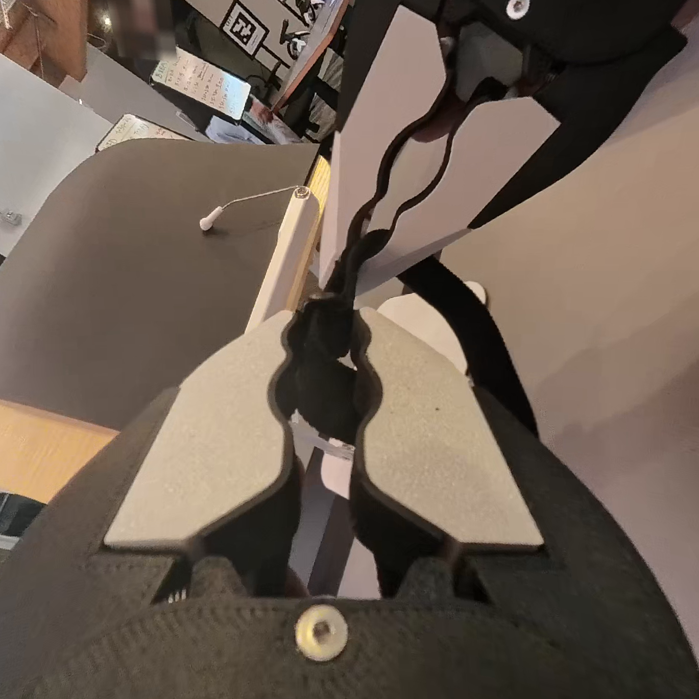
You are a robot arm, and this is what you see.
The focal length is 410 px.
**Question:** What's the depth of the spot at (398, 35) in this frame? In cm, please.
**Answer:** I'd say 13.2 cm.

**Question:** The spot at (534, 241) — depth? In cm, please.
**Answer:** Close to 35.7 cm.

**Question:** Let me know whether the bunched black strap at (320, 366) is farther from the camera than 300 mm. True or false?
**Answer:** False

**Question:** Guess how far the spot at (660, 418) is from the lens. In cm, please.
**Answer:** About 23.4 cm.

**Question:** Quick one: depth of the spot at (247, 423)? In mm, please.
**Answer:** Estimated at 82 mm.

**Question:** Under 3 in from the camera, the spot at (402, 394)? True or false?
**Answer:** False

